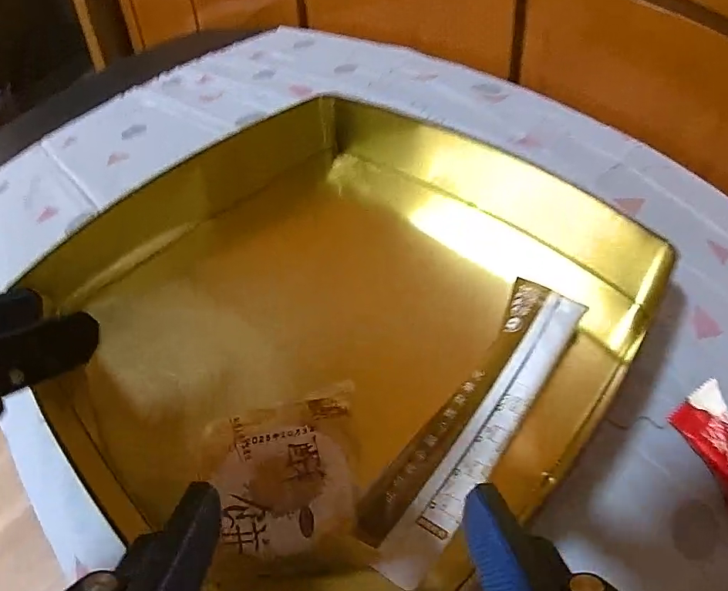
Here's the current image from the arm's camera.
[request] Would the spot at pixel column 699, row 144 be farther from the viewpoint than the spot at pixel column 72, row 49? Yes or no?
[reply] No.
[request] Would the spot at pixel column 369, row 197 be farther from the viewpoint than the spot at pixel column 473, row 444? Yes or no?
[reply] Yes.
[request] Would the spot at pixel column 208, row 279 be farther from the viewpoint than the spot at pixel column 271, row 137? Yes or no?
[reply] No.
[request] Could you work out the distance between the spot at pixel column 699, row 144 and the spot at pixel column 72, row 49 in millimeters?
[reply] About 3265 millimeters.
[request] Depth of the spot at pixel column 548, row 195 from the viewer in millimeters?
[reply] About 260 millimeters.
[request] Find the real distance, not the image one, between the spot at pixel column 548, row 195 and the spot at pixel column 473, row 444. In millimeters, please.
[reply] About 156 millimeters.
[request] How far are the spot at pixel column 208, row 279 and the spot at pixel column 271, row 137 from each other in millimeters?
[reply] About 119 millimeters.
